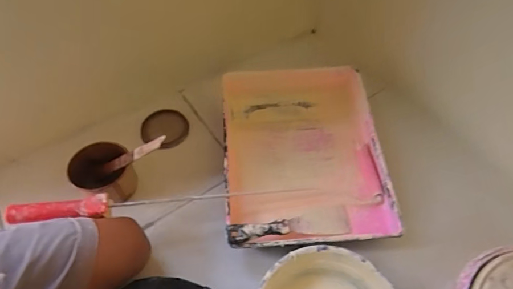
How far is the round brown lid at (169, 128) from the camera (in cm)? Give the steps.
Endpoints: (140, 129), (189, 129)
True span ≈ 10.2 cm
Span in pixels = 189 - 140 = 49 px
Focal length ≈ 350 px
Depth = focal length · true span / span in pixels = 350 · 10.2 / 49 = 72.9 cm
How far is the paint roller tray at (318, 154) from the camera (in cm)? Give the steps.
Endpoints: (312, 68), (312, 243)
True span ≈ 32.8 cm
Span in pixels = 243 - 68 = 175 px
Depth = focal length · true span / span in pixels = 350 · 32.8 / 175 = 65.6 cm
